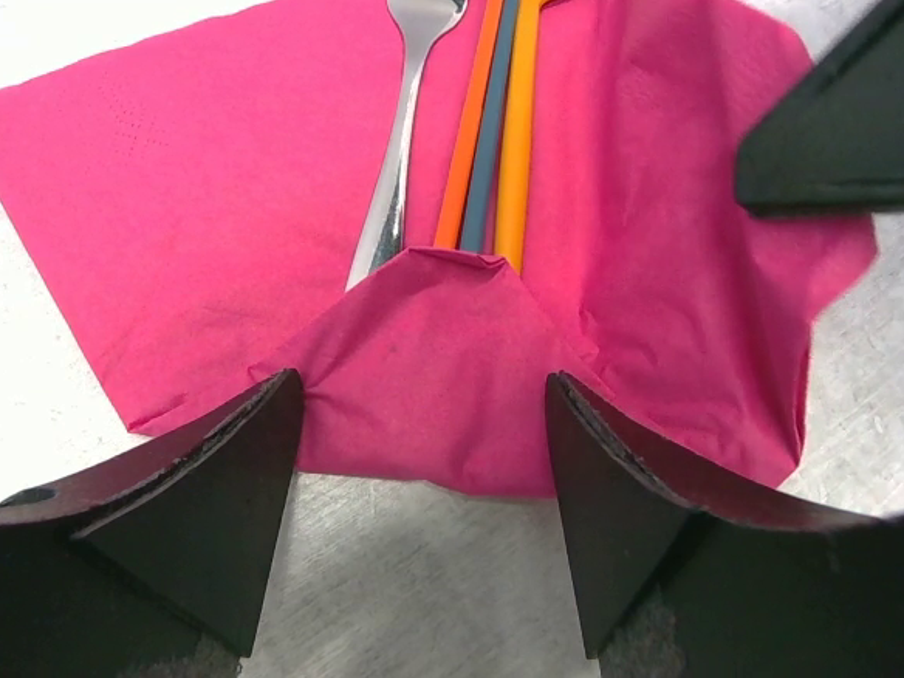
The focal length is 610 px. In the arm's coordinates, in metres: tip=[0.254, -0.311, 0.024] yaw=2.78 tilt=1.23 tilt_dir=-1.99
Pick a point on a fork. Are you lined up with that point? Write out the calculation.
Fork: at (426, 8)
Going straight down, the gripper lands at: (424, 385)
Error right in the picture: about -0.003 m
Error up in the picture: about 0.121 m
Picture right, in the arm's axes = (cos(yaw), sin(yaw)) = (cos(2.78), sin(2.78)) = (-0.935, 0.354)
Picture up, in the arm's axes = (-sin(yaw), cos(yaw)) = (-0.354, -0.935)
Move = error right * picture right + error up * picture up = -0.003 * (-0.935, 0.354) + 0.121 * (-0.354, -0.935) = (-0.040, -0.114) m
Target = tip + move = (0.254, -0.311) + (-0.040, -0.114) = (0.214, -0.425) m
Length of the move = sqrt((-0.040)^2 + (-0.114)^2) = 0.121 m
Lined up (within 0.02 m)? 0.121 >= 0.02, so no
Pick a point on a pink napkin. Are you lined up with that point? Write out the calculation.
Pink napkin: at (181, 175)
Going straight down, the gripper lands at: (424, 385)
Error right in the picture: about -0.068 m
Error up in the picture: about 0.056 m
Picture right, in the arm's axes = (cos(yaw), sin(yaw)) = (cos(2.78), sin(2.78)) = (-0.935, 0.354)
Picture up, in the arm's axes = (-sin(yaw), cos(yaw)) = (-0.354, -0.935)
Move = error right * picture right + error up * picture up = -0.068 * (-0.935, 0.354) + 0.056 * (-0.354, -0.935) = (0.044, -0.076) m
Target = tip + move = (0.254, -0.311) + (0.044, -0.076) = (0.298, -0.387) m
Length of the move = sqrt(0.044^2 + (-0.076)^2) = 0.088 m
Lined up (within 0.02 m)? 0.088 >= 0.02, so no
